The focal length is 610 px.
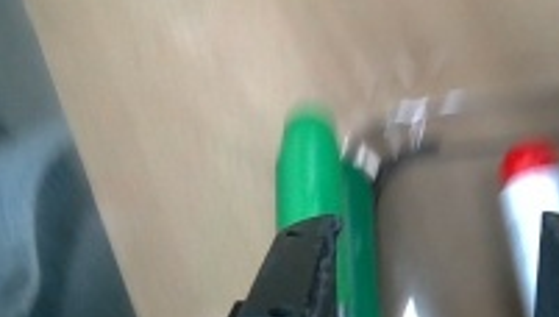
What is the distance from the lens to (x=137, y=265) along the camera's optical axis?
19.9 cm

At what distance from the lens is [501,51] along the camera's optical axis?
0.551ft

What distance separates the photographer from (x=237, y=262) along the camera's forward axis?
185mm

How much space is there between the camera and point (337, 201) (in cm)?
14.4

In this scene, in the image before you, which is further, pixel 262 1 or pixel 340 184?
pixel 262 1

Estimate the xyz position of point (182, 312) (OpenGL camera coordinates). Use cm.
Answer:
(-2.9, -4.7, -18.9)

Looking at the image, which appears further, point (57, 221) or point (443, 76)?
point (57, 221)

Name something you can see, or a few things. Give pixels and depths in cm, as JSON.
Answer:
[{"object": "markers", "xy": [524, 223], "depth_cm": 14.0}]

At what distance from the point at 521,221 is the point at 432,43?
0.06m

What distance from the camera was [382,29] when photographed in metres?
0.18

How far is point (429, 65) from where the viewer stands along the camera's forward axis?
0.576ft

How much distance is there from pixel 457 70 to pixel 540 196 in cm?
4.9

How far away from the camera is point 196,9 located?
214mm

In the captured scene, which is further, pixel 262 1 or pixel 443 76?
pixel 262 1

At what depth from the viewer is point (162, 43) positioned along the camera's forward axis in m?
0.22

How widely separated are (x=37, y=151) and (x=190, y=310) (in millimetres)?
82

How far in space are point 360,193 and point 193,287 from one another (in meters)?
0.06

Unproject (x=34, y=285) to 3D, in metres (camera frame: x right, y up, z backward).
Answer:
(-0.079, -0.043, -0.214)
